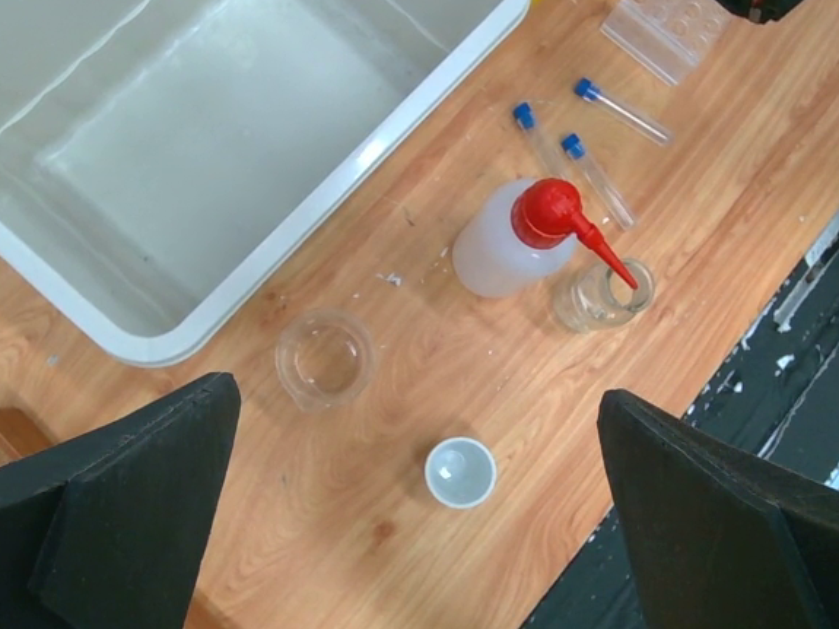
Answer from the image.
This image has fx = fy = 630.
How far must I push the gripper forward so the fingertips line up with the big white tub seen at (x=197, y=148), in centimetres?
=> Something like 28 cm.
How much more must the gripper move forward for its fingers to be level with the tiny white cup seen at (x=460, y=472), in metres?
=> Approx. 0.10 m.
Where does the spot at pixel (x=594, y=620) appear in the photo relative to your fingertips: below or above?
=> In the photo, the spot at pixel (x=594, y=620) is below the fingertips.
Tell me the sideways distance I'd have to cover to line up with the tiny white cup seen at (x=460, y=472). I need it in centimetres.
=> Probably 3 cm right.
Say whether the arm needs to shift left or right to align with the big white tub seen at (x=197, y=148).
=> Pretty sure it's left.
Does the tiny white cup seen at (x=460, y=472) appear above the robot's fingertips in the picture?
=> No.
